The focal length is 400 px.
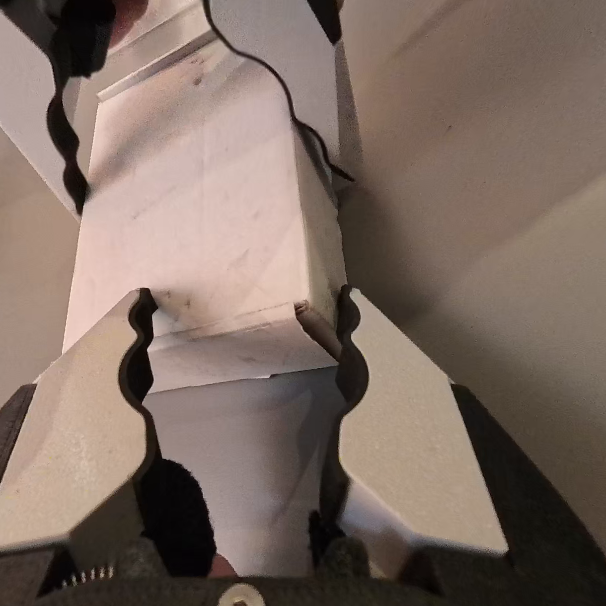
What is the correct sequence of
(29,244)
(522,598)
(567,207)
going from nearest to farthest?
(522,598)
(567,207)
(29,244)

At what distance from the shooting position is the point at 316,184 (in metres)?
0.158

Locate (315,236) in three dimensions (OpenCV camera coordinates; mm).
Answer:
(2, -22, 137)

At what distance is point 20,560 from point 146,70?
0.679 feet

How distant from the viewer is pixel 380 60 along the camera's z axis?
0.221 metres

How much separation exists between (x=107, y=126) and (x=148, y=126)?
0.030 m

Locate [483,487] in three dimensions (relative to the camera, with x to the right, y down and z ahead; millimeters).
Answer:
(30, 32, 71)

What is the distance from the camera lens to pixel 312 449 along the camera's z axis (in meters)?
0.152

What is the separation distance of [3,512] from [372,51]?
0.815ft

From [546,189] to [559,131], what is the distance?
0.025m

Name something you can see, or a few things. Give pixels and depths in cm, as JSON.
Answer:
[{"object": "grey table", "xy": [542, 268], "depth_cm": 15.3}, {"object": "shut white mailer box", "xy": [207, 217], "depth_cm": 14.6}]

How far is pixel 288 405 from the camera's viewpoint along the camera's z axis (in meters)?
0.162

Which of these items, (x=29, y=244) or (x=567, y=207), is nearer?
(x=567, y=207)

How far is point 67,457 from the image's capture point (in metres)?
0.065

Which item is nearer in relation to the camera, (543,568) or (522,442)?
(543,568)

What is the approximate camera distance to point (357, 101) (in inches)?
8.50

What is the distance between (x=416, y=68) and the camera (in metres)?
0.210

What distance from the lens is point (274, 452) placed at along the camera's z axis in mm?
156
